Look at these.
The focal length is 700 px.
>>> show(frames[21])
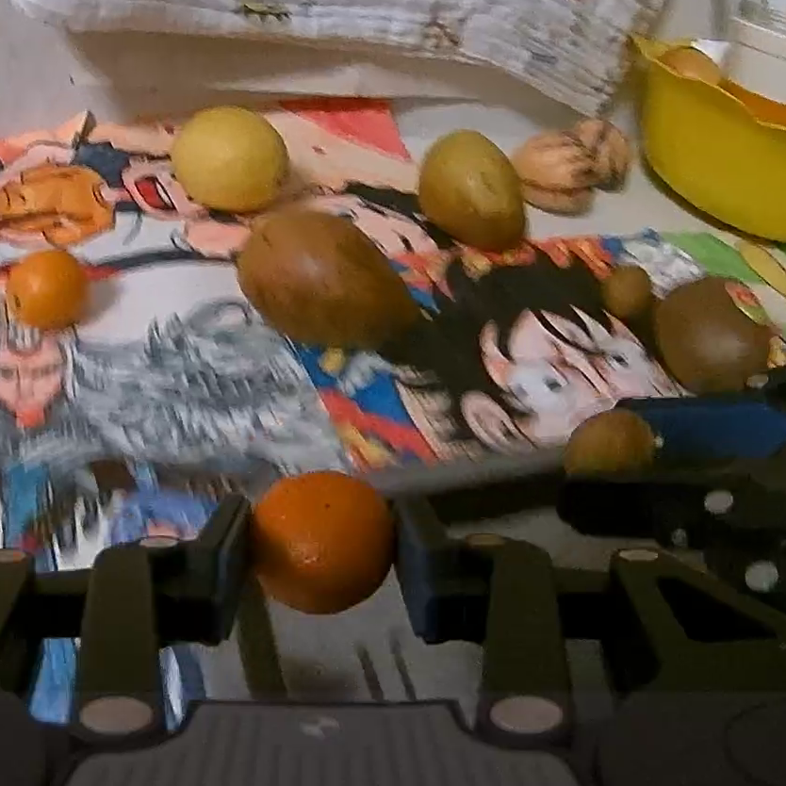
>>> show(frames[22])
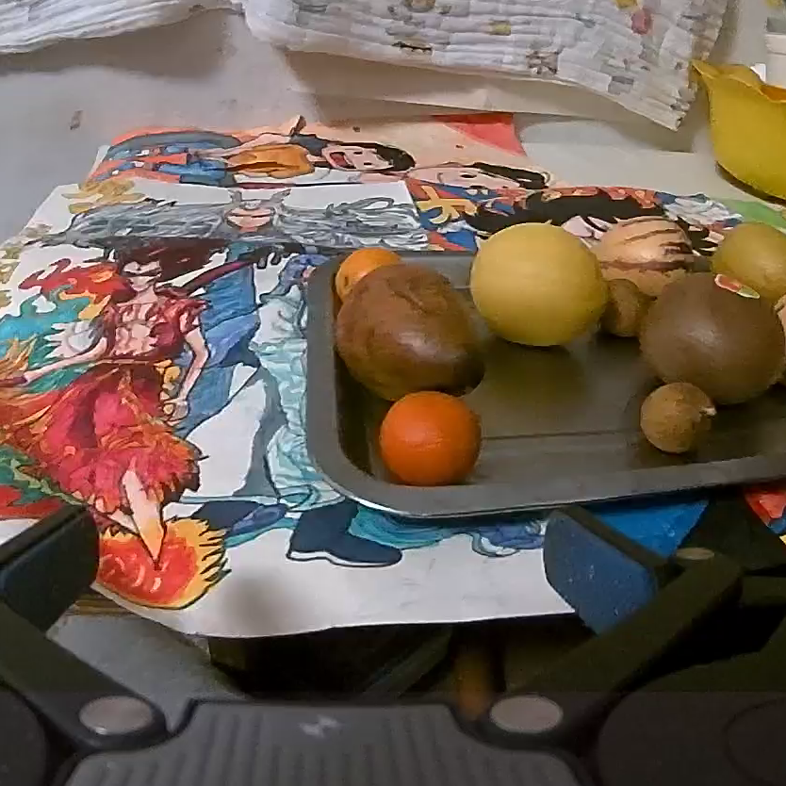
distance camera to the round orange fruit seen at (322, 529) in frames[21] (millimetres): 135
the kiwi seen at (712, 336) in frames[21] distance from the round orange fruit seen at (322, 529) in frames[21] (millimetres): 230
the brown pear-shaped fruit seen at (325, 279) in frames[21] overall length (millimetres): 75
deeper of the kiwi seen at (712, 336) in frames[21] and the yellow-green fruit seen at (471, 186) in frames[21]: yellow-green fruit
